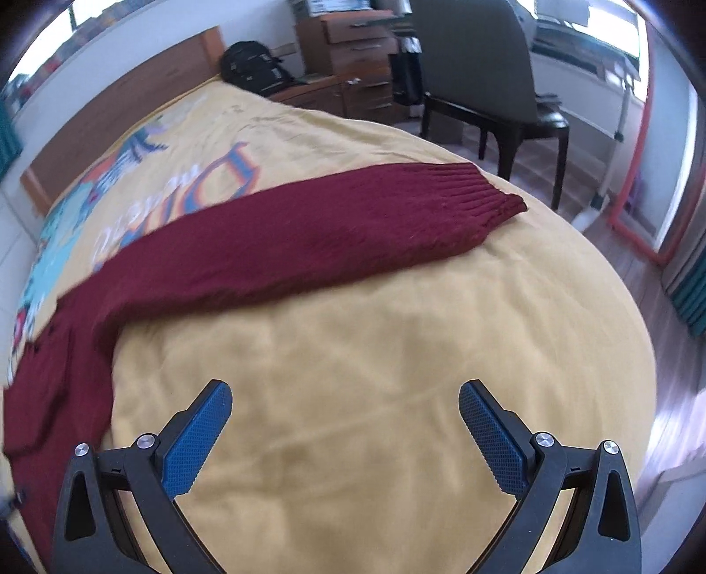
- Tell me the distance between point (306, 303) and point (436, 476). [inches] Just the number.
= 5.5
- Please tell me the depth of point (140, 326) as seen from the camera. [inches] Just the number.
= 8.1
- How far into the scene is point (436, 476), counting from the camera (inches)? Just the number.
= 4.6
